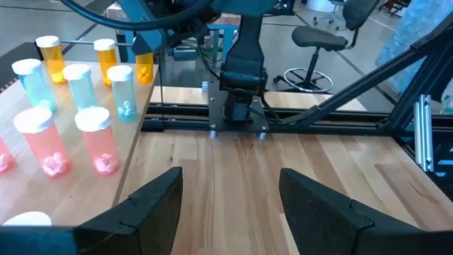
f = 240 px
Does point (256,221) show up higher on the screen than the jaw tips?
No

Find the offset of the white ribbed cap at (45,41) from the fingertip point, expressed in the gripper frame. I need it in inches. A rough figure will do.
Left by 10 inches, up by 3 inches, forward by 10 inches

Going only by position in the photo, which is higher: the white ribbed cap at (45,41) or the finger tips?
The white ribbed cap at (45,41)

